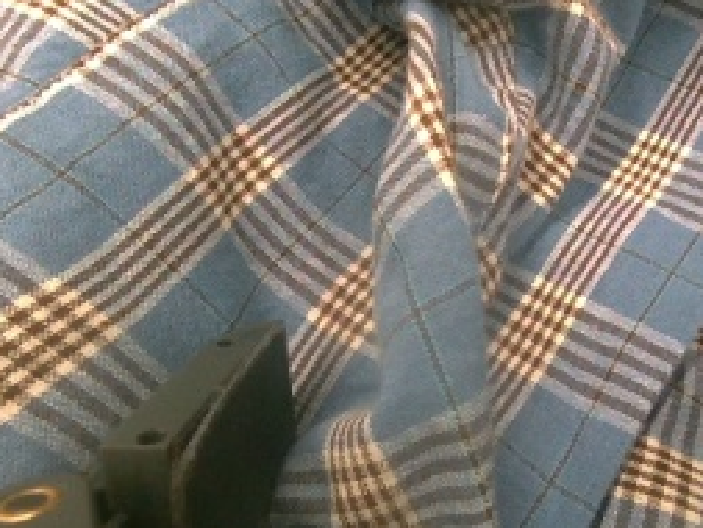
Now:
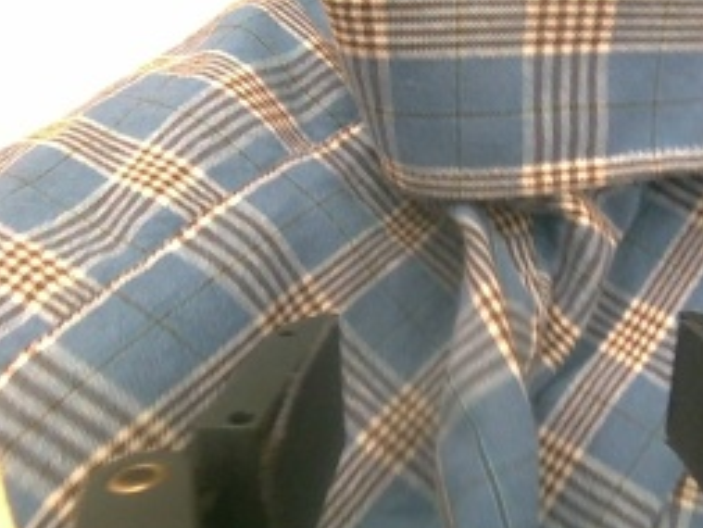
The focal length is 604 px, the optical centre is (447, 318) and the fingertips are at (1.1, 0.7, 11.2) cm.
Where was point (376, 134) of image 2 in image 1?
out of view
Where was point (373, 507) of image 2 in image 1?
[331, 390]
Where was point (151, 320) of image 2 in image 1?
[52, 171]
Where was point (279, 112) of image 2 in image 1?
out of view
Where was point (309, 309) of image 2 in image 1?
[248, 166]
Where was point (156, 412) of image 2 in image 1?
[66, 282]
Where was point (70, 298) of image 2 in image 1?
out of view
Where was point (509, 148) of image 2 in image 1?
out of view
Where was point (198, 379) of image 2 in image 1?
[117, 247]
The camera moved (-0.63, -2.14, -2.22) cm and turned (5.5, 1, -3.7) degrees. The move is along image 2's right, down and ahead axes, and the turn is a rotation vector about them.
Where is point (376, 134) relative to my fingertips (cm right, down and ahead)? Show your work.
Match in image 1: out of view, so can't triangulate
Depth ~ 14.3 cm
Right of the camera = (x - centre x) * depth / focal length = (376 - 447) * 14.3 / 604 = -1.7 cm
Down from the camera = (y - centre y) * depth / focal length = (134 - 318) * 14.3 / 604 = -4.4 cm
Offset = (right, down, depth) - fingertips = (-1.7, -4.4, 14.3) - (1.1, 0.7, 11.2) = (-2.8, -5.1, 3.1) cm
Is that point where the fingertips would close? no
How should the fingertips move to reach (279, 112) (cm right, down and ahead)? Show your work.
Match in image 1: out of view, so can't triangulate
Depth ~ 15.7 cm
Right of the camera = (x - centre x) * depth / focal length = (279 - 447) * 15.7 / 604 = -4.4 cm
Down from the camera = (y - centre y) * depth / focal length = (112 - 318) * 15.7 / 604 = -5.4 cm
Offset = (right, down, depth) - fingertips = (-4.4, -5.4, 15.7) - (1.1, 0.7, 11.2) = (-5.5, -6.1, 4.5) cm
Is that point where the fingertips would close? no
